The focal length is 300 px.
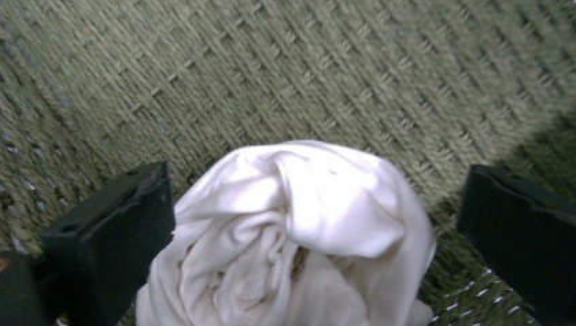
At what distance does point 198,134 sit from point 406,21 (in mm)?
126

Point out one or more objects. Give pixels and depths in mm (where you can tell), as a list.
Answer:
- woven basket floor (340, 81): 158 mm
- white cloth (292, 239)

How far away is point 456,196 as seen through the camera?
15.6 cm

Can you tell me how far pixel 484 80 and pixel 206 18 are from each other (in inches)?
5.94

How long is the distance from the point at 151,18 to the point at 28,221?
0.117m

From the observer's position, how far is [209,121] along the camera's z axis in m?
0.163

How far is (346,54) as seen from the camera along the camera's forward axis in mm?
157

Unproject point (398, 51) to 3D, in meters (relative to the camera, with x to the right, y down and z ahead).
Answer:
(0.058, -0.059, 0.156)

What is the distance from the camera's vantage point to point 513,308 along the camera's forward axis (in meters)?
0.121

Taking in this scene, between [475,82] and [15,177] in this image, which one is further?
[475,82]

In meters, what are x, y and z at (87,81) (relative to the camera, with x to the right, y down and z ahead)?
(-0.112, -0.046, 0.165)

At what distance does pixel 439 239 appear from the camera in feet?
0.516

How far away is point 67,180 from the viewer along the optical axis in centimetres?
13.7

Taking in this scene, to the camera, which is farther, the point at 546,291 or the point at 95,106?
the point at 95,106

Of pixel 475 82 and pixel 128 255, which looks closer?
pixel 128 255

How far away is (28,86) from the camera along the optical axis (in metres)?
0.156

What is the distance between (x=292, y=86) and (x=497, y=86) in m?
0.106

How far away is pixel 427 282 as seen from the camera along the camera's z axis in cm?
15.8
